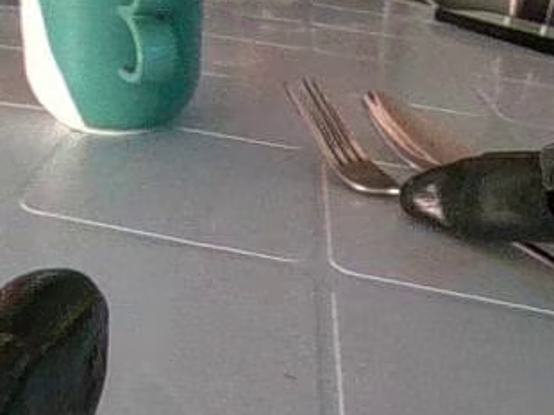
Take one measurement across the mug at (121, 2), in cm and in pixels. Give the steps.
True size ≈ 7.2 cm
Edges: (18, 2), (202, 2)
Apparent size = 202 − 18 = 184 px
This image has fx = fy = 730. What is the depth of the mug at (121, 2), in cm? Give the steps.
Depth = focal length × true size ÷ apparent size = 730 × 7.2 ÷ 184 = 28.6 cm
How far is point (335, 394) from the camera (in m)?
0.176
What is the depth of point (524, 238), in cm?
23.6
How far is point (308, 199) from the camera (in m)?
0.274
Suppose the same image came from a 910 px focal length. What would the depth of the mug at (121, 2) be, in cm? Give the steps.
Depth = focal length × true size ÷ apparent size = 910 × 7.2 ÷ 184 = 35.6 cm
